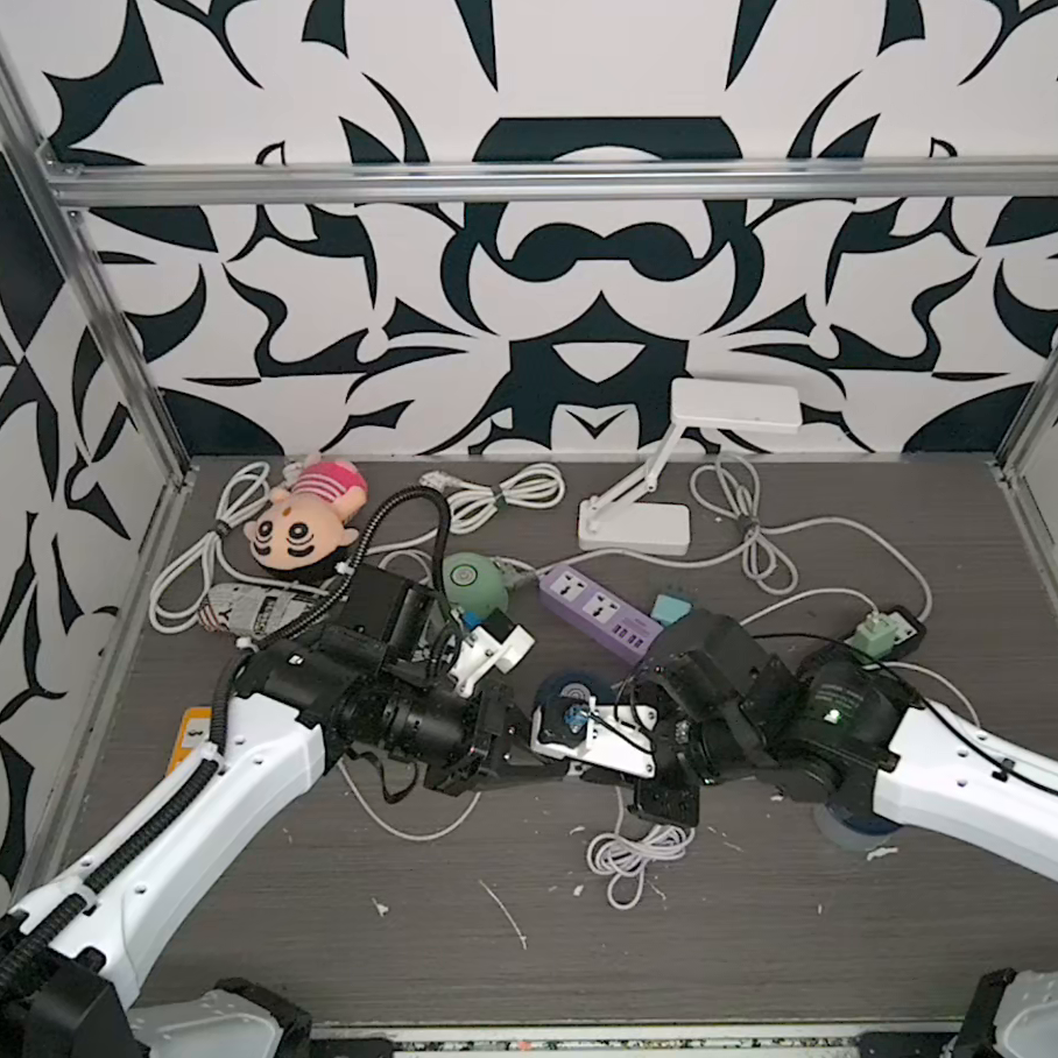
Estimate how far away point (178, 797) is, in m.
0.477
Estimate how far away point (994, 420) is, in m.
1.218
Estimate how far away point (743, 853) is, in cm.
88.5
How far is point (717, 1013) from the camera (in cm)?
79.3
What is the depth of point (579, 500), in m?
1.146
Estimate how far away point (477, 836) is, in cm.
89.6
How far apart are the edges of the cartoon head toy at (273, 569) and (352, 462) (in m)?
0.174
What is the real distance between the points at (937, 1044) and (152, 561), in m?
1.046
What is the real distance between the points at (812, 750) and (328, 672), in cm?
30.8
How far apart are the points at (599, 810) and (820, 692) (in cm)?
42.4
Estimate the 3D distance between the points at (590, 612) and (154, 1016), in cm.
60.2
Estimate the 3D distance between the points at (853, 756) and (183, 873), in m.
0.373
